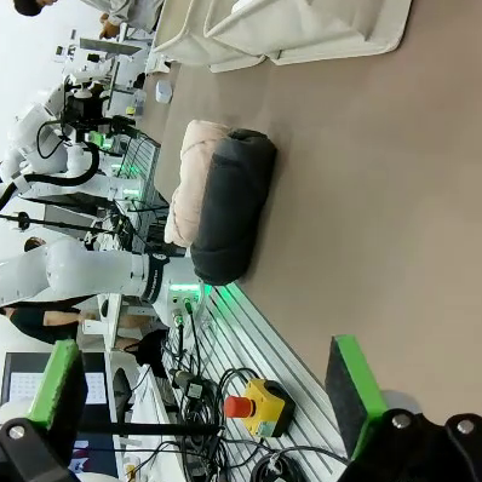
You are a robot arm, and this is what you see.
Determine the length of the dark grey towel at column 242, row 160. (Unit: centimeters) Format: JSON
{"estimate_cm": 20}
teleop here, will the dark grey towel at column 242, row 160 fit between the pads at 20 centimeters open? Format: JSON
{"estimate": true}
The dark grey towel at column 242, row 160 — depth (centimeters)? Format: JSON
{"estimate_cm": 53}
